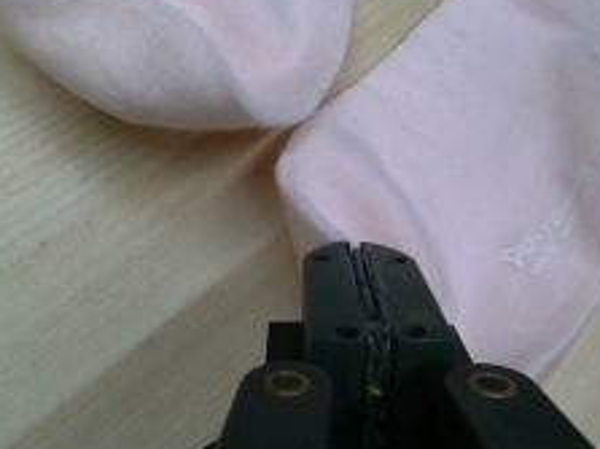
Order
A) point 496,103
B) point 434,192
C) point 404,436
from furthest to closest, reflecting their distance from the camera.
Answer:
1. point 496,103
2. point 434,192
3. point 404,436

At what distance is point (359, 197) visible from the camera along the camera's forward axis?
120 millimetres

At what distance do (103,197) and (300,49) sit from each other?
6.1cm

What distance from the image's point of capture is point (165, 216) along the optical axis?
125mm

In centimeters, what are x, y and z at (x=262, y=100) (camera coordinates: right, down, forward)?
(-0.8, -2.8, 13.4)

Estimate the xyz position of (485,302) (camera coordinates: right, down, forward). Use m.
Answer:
(0.041, 0.017, 0.127)

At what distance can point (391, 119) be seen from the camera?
0.147 meters

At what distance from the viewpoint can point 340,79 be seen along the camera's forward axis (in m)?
0.152

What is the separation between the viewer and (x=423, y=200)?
13.3cm

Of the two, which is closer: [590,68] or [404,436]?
[404,436]

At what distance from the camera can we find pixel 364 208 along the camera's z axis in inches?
4.71

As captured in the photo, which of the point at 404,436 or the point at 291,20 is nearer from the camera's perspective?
the point at 404,436

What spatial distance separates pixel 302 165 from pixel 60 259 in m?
0.052

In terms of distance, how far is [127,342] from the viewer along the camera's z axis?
113 mm

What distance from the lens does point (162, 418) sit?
4.31 inches

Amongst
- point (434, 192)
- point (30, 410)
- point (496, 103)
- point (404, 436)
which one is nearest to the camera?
point (404, 436)

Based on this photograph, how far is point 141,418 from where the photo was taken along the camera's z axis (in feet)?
0.356

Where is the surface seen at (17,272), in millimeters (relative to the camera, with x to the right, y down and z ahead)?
(-54, 9, 112)

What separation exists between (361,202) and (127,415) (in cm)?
6.2

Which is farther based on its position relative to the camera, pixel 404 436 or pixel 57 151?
pixel 57 151

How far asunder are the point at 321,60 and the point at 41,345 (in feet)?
0.305

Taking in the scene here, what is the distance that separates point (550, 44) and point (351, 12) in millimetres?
58
